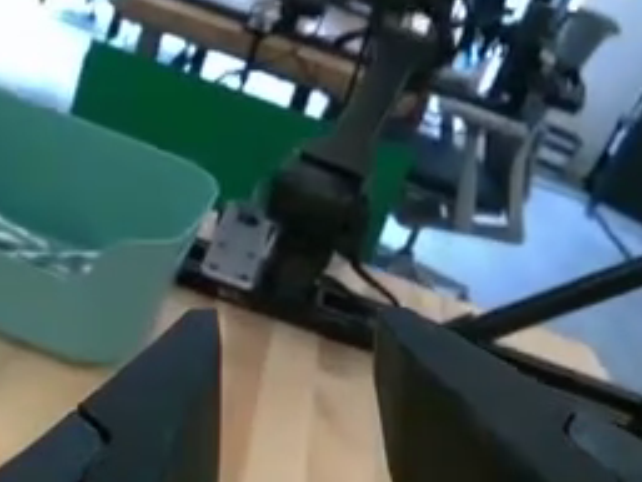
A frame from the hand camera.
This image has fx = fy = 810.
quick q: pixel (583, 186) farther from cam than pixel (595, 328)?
yes
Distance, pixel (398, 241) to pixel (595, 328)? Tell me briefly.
The direct distance between pixel (398, 241) and pixel (595, 328) works out to 0.96 m.
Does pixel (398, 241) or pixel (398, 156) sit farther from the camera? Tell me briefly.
Of pixel (398, 241) and pixel (398, 156), the more remote from the camera is pixel (398, 241).
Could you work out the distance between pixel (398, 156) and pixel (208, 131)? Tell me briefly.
The Euclidean distance from pixel (398, 156) to pixel (208, 131) measures 0.49 m.
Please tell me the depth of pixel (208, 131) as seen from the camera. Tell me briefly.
Relative to the camera, pixel (208, 131) sits at a depth of 1.90 m.
